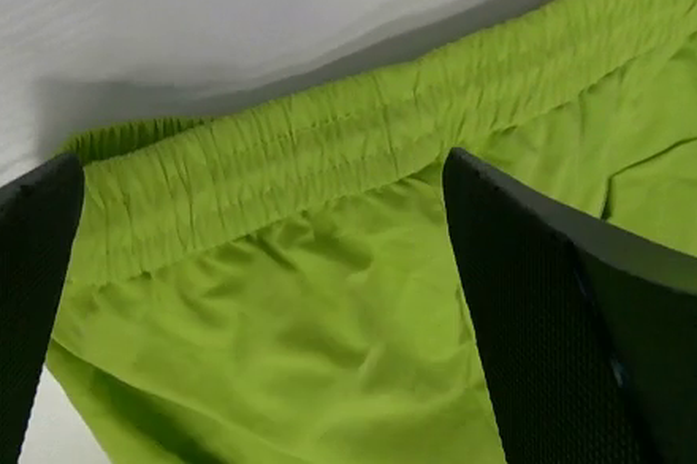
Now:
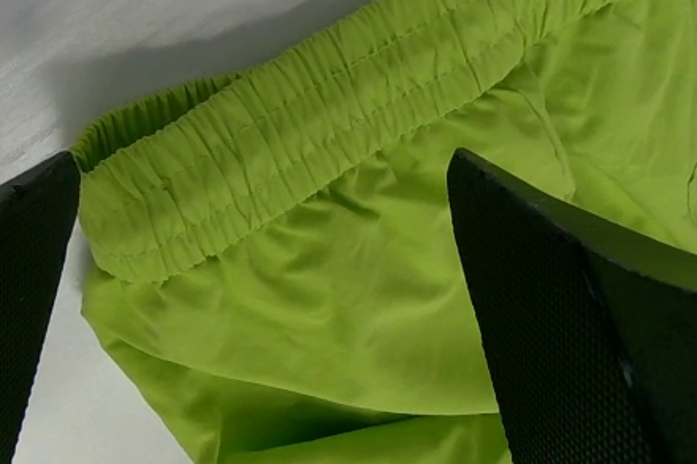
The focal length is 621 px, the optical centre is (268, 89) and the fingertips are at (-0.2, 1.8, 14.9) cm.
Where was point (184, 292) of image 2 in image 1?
[115, 299]
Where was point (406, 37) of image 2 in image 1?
[344, 119]
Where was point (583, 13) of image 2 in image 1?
[492, 129]
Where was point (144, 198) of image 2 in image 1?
[105, 208]
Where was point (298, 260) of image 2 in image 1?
[216, 289]
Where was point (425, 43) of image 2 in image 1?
[359, 127]
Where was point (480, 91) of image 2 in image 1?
[398, 176]
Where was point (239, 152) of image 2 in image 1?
[190, 186]
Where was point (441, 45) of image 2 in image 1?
[371, 131]
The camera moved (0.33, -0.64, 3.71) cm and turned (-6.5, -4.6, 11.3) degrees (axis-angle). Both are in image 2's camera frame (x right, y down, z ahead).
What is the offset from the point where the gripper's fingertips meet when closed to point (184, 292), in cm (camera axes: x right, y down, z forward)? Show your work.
Match in image 1: (115, 299)
Lens distortion: small
With the camera's turn undone = (115, 299) rotated by (6.5, 4.6, -11.3) degrees = (206, 241)
Shift in y = 241 − 292 = -51 px
Pixels from centre = 241 − 89 = 152 px
Depth = (focal length × move down − pixels from centre × move ahead) ÷ shift = (621 × (-0.64) − 152 × 3.71) ÷ (-51) = (-397.44 − 563.92) ÷ (-51) = -961.36 ÷ (-51) = 18.9 cm
Right of the camera = (x − centre x) × depth ÷ focal length = (184 − 268) × 18.9 ÷ 621 = -2.6 cm
Down from the camera = (y − centre y) × depth ÷ focal length = (292 − 89) × 18.9 ÷ 621 = 6.2 cm
Offset = (right, down, depth) − fingertips = (-2.6, 6.2, 18.9) − (-0.2, 1.8, 14.9) = (-2.4, 4.4, 4.0) cm
Between the fingers? no
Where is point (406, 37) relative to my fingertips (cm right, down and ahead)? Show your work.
Match in image 1: (344, 119)
Lens distortion: small
With the camera's turn undone = (344, 119) rotated by (6.5, 4.6, -11.3) degrees = (393, 28)
Shift in x = 393 − 406 = -13 px
Pixels from centre = 393 − 268 = 125 px
Depth = (focal length × move right − pixels from centre × move ahead) ÷ shift = (621 × 0.33 − 125 × 3.71) ÷ (-13) = (204.93 − 463.75) ÷ (-13) = -258.82 ÷ (-13) = 19.9 cm
Right of the camera = (x − centre x) × depth ÷ focal length = (406 − 268) × 19.9 ÷ 621 = 4.4 cm
Down from the camera = (y − centre y) × depth ÷ focal length = (37 − 89) × 19.9 ÷ 621 = -1.7 cm
Offset = (right, down, depth) − fingertips = (4.4, -1.7, 19.9) − (-0.2, 1.8, 14.9) = (4.6, -3.5, 5.0) cm
Between the fingers? no
